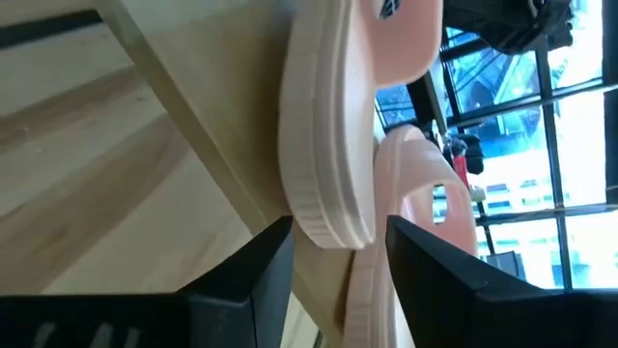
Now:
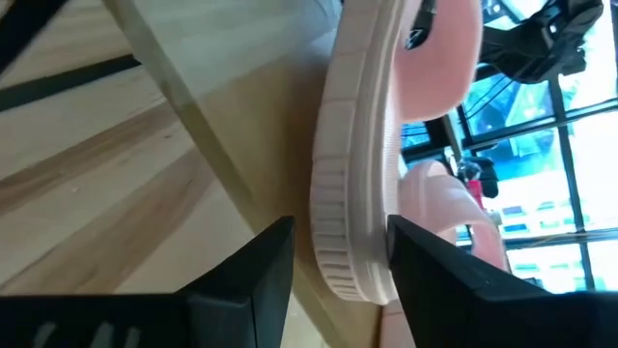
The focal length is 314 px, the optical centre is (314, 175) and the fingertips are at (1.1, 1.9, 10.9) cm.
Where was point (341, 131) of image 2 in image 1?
[304, 82]
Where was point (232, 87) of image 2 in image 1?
[191, 34]
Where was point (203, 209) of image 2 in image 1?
[179, 174]
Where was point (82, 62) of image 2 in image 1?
[40, 14]
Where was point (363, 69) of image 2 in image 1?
[324, 20]
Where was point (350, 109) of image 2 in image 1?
[312, 60]
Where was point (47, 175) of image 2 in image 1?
[9, 132]
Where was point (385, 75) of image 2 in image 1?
[345, 25]
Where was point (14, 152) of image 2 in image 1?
out of view
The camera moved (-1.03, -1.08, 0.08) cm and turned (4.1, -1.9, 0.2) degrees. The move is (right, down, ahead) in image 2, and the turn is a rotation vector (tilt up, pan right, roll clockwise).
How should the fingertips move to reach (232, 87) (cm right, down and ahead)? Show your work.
In image 1: (191, 34)
Lens distortion: small
With the camera's turn undone = (191, 34) rotated by (-4.1, 1.9, -0.2) degrees = (206, 62)
Shift in x = 206 - 232 = -26 px
Pixels from centre = 206 - 314 = -108 px
Depth = (focal length * move right - pixels from centre * move ahead) / shift = (314 * (-1.03) - (-108) * 0.08) / (-26) = (-323.42 - (-8.64)) / (-26) = -314.78 / (-26) = 12.1 cm
Right of the camera = (x - centre x) * depth / focal length = (232 - 314) * 12.1 / 314 = -3.2 cm
Down from the camera = (y - centre y) * depth / focal length = (87 - 175) * 12.1 / 314 = -3.4 cm
From the fingertips = (right, down, depth) - fingertips = (-3.2, -3.4, 12.1) - (1.1, 1.9, 10.9) = (-4.3, -5.3, 1.2) cm
Would closing now pinch that exact spot? no
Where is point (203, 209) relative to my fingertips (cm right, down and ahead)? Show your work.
In image 1: (179, 174)
Lens distortion: small
With the camera's turn undone = (179, 174) rotated by (-4.1, 1.9, -0.2) degrees = (191, 197)
Shift in x = 191 - 203 = -12 px
Pixels from centre = 191 - 314 = -123 px
Depth = (focal length * move right - pixels from centre * move ahead) / shift = (314 * (-1.03) - (-123) * 0.08) / (-12) = (-323.42 - (-9.84)) / (-12) = -313.58 / (-12) = 26.1 cm
Right of the camera = (x - centre x) * depth / focal length = (203 - 314) * 26.1 / 314 = -9.2 cm
Down from the camera = (y - centre y) * depth / focal length = (209 - 175) * 26.1 / 314 = 2.8 cm
From the fingertips = (right, down, depth) - fingertips = (-9.2, 2.8, 26.1) - (1.1, 1.9, 10.9) = (-10.3, 0.9, 15.2) cm
Would closing now pinch that exact spot? no
